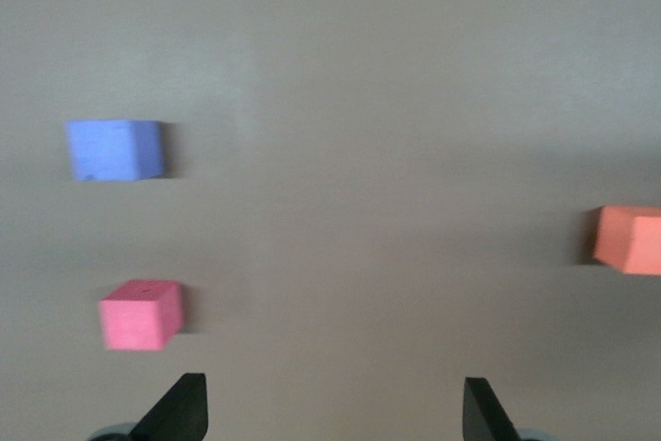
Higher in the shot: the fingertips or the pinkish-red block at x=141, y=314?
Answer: the pinkish-red block at x=141, y=314
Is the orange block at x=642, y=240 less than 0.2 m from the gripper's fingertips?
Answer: no
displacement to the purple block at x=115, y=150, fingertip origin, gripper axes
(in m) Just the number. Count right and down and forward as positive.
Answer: -0.233, -0.124, 0.271
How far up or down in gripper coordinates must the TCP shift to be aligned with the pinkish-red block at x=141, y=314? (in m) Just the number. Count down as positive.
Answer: 0.048
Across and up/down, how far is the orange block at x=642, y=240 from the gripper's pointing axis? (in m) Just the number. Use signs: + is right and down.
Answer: 0.299, -0.033
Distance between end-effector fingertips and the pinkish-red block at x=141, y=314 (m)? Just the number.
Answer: 0.382
